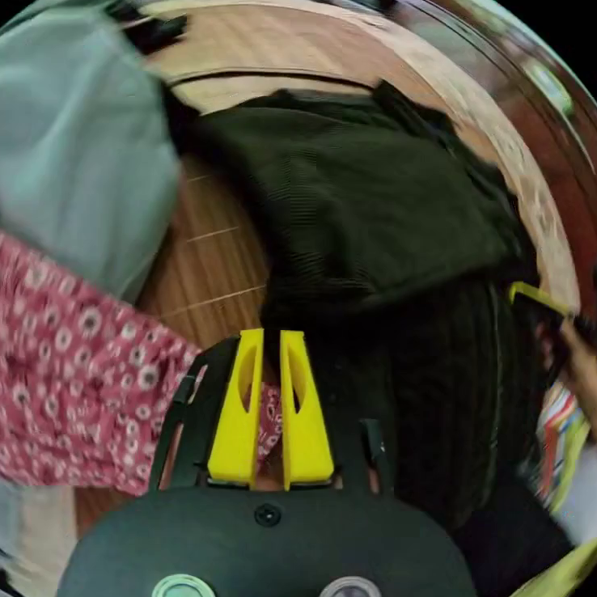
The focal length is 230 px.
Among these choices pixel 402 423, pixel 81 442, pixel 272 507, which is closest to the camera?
pixel 272 507

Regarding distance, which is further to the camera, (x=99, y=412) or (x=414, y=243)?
(x=414, y=243)

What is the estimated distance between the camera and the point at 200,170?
0.546 feet

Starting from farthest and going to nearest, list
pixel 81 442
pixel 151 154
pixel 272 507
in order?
pixel 151 154
pixel 81 442
pixel 272 507

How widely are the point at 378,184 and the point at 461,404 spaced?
0.237m

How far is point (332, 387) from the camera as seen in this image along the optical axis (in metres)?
0.085

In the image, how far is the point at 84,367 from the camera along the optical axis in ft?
0.242

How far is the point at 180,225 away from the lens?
6.11 inches

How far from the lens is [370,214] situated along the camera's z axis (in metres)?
0.179

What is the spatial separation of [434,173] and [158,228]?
0.905 ft

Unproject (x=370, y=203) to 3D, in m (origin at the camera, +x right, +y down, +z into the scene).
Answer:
(0.061, -0.080, 0.182)

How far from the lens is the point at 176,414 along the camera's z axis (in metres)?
0.066

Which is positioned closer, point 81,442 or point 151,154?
point 81,442

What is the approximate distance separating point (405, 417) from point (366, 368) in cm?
6.8

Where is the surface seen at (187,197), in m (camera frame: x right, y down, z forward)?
(-0.084, -0.083, 0.160)

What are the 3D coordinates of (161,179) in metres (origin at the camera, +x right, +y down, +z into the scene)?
(-0.085, -0.082, 0.123)

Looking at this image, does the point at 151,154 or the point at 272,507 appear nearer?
the point at 272,507

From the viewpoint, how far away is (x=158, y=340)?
10.6 centimetres

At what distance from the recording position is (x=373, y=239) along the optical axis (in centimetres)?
17.4

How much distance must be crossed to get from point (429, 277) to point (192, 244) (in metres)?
0.192

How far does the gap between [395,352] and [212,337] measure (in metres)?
0.147

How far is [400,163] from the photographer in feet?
0.664

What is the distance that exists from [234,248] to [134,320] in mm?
89
